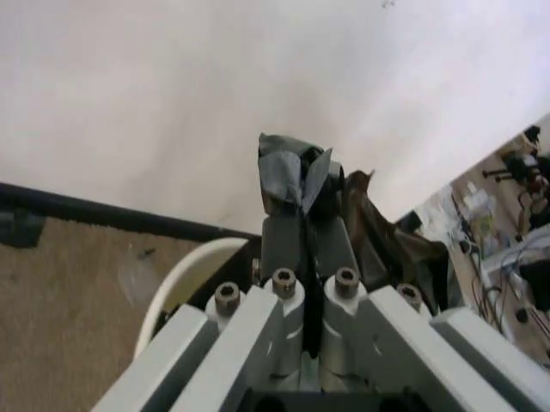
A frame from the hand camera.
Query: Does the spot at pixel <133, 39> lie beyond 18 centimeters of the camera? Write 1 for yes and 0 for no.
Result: 1
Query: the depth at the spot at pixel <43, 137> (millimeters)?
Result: 376 millimeters
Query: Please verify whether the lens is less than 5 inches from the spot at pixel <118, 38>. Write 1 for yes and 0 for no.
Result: 0
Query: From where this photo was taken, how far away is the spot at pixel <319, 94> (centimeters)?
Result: 41.5 centimeters
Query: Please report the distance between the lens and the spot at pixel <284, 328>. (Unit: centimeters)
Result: 8.7 centimeters
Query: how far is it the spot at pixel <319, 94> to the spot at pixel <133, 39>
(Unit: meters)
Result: 0.249 meters
